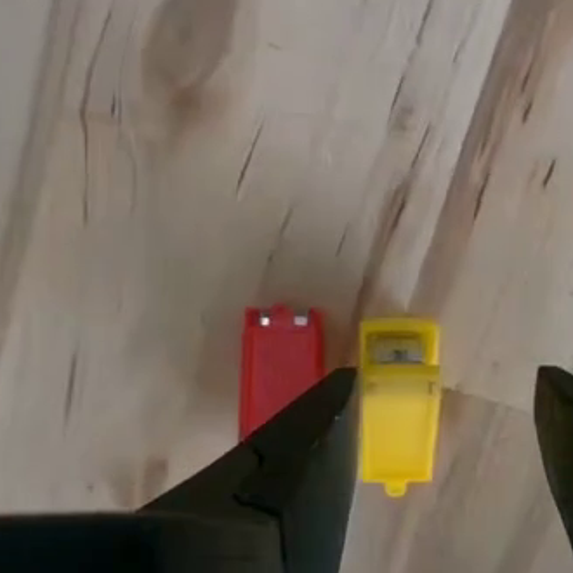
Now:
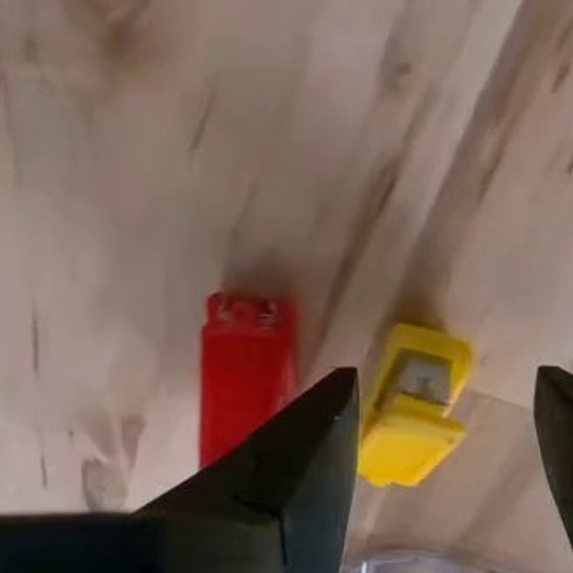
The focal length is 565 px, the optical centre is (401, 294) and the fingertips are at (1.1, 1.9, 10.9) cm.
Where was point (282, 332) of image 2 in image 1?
[315, 333]
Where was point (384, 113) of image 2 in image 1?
[394, 149]
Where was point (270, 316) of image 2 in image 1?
[305, 320]
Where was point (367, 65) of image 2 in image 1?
[380, 112]
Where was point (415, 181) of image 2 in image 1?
[421, 203]
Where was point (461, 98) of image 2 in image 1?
[452, 134]
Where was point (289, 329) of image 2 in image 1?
[320, 334]
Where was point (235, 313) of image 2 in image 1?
[273, 318]
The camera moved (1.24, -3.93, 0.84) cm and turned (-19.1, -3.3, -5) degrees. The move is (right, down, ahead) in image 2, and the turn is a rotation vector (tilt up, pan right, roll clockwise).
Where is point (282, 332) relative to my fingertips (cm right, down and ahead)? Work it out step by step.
Same point in image 1: (315, 333)
Lens distortion: small
Corrected for the turn = (315, 333) rotated by (19.1, 3.3, 5) degrees = (351, 135)
Parallax in y = 135 - 332 = -197 px
Pixels from centre = 135 - 294 = -159 px
Depth = (focal length * move down - pixels from centre * move ahead) / parallax = (565 * (-3.93) - (-159) * 0.84) / (-197) = (-2220.45 - (-133.56)) / (-197) = -2086.89 / (-197) = 10.6 cm
Right of the camera = (x - centre x) * depth / focal length = (282 - 401) * 10.6 / 565 = -2.2 cm
Down from the camera = (y - centre y) * depth / focal length = (332 - 294) * 10.6 / 565 = 0.7 cm
Offset = (right, down, depth) - fingertips = (-2.2, 0.7, 10.6) - (1.1, 1.9, 10.9) = (-3.3, -1.2, -0.3) cm
Between the fingers? maybe
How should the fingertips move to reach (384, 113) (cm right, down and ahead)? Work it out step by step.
Same point in image 1: (394, 149)
Lens distortion: small
Corrected for the turn = (394, 149) rotated by (19.1, 3.3, 5) degrees = (452, -79)
Parallax in y = -79 - 113 = -192 px
Pixels from centre = -79 - 294 = -373 px
Depth = (focal length * move down - pixels from centre * move ahead) / parallax = (565 * (-3.93) - (-373) * 0.84) / (-192) = (-2220.45 - (-313.32)) / (-192) = -1907.13 / (-192) = 9.9 cm
Right of the camera = (x - centre x) * depth / focal length = (384 - 401) * 9.9 / 565 = -0.3 cm
Down from the camera = (y - centre y) * depth / focal length = (113 - 294) * 9.9 / 565 = -3.2 cm
Offset = (right, down, depth) - fingertips = (-0.3, -3.2, 9.9) - (1.1, 1.9, 10.9) = (-1.4, -5.1, -1.0) cm
Between the fingers? no
